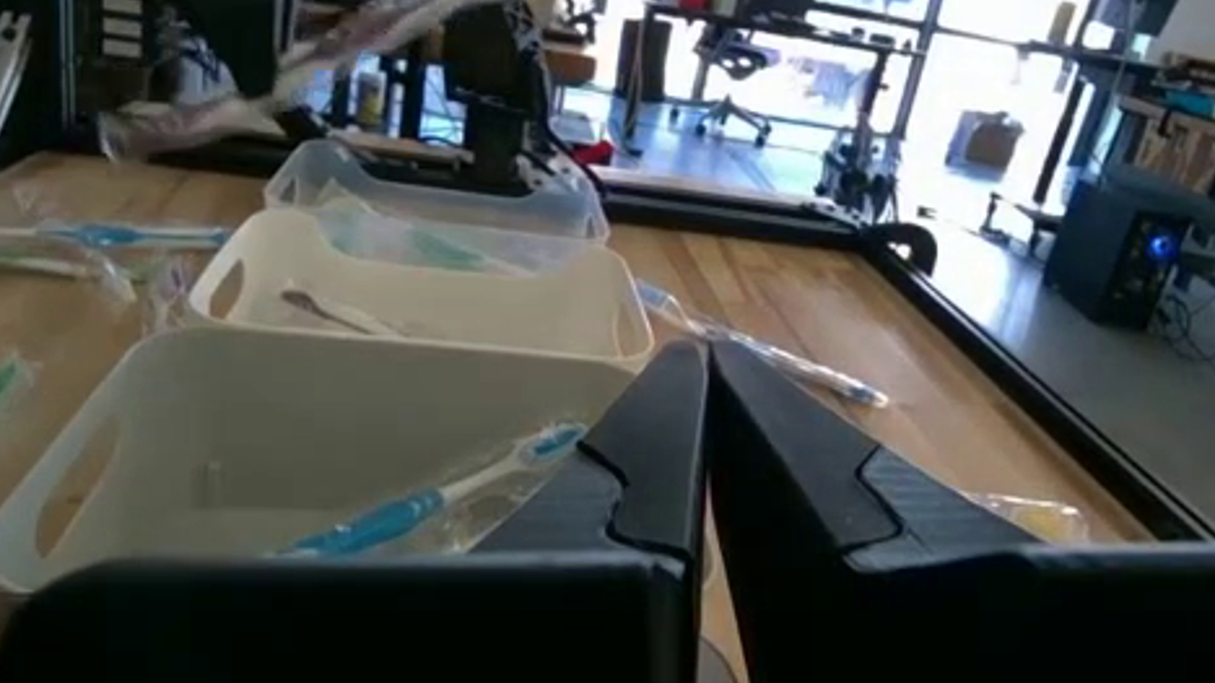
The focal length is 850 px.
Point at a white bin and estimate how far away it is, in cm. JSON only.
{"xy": [562, 312], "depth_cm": 48.0}
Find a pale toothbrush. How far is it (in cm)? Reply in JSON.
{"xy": [390, 520], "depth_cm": 28.7}
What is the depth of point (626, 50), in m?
4.584
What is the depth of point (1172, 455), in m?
2.402
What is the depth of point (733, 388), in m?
0.090
